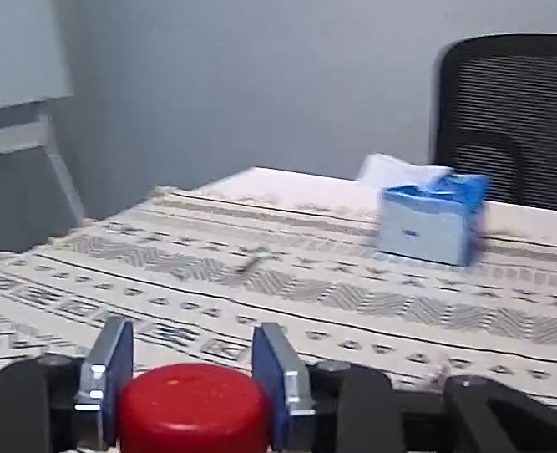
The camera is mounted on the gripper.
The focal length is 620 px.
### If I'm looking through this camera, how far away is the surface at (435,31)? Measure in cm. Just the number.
153

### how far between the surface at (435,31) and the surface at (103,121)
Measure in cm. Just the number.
120

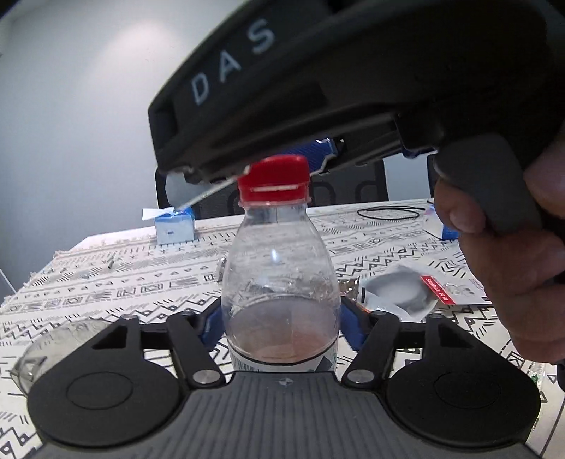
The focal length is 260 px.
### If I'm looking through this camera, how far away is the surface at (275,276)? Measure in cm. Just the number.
10

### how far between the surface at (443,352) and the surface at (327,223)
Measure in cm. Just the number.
67

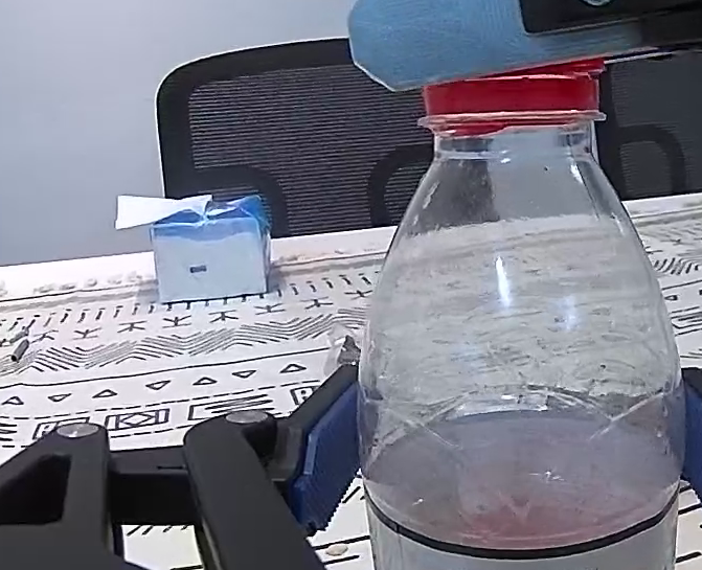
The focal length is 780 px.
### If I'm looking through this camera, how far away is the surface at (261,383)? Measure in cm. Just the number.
45

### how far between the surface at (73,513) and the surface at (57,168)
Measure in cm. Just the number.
164

